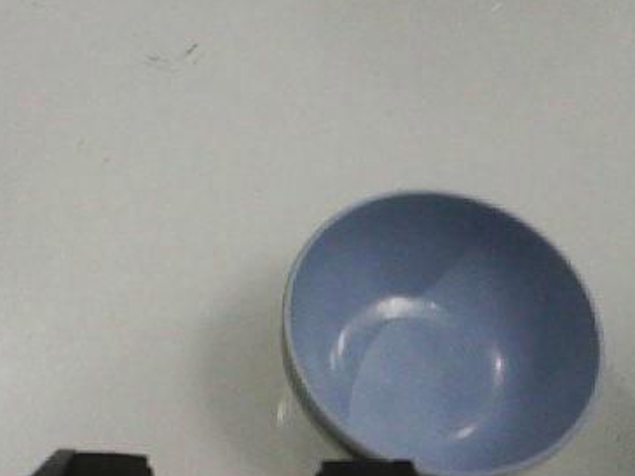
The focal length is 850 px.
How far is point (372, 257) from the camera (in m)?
0.40
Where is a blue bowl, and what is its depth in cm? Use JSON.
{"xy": [443, 335], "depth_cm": 41.0}
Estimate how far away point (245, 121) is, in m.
0.49
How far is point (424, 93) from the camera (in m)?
0.49
